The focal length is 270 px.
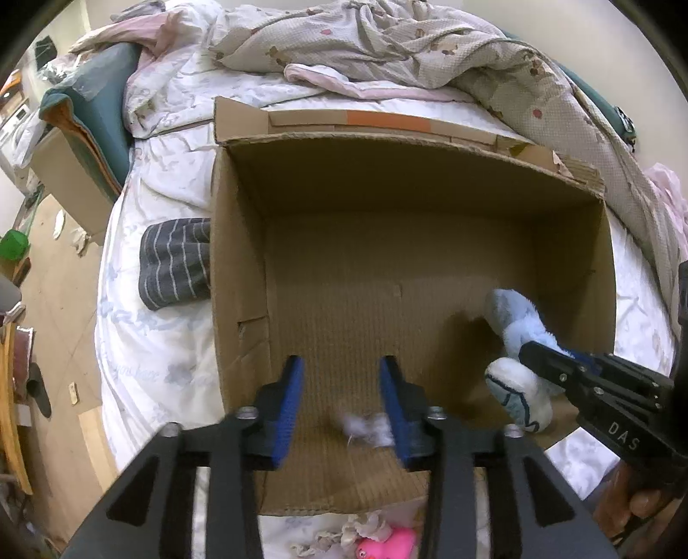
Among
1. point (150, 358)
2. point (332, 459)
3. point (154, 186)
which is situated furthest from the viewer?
point (154, 186)

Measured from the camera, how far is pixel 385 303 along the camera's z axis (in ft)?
0.683

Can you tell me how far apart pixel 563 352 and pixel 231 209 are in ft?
0.713

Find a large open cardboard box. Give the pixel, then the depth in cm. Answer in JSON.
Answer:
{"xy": [240, 266], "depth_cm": 13.3}

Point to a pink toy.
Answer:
(387, 547)

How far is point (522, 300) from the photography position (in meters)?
0.167

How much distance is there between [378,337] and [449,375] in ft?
0.243

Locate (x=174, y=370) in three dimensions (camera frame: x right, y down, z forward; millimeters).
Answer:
(-151, 79, 191)

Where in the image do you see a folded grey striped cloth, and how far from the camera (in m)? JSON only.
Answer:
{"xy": [175, 262], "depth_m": 0.213}

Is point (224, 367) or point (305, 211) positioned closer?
point (224, 367)

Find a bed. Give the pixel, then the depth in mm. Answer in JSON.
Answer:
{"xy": [141, 352], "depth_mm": 192}

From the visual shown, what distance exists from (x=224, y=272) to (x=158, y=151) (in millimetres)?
398

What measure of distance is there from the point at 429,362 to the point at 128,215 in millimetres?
401

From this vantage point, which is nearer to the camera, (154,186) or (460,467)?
(460,467)

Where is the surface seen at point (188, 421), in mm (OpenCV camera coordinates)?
(-132, 118, 173)

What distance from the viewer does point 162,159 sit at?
317 mm

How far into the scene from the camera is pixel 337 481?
0.121 m

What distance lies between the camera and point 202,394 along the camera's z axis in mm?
186

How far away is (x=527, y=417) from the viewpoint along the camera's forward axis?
4.87 inches

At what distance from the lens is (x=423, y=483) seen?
0.112m

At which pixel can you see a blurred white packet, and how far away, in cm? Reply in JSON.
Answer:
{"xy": [370, 428], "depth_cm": 16.2}

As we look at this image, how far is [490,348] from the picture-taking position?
21.4 centimetres
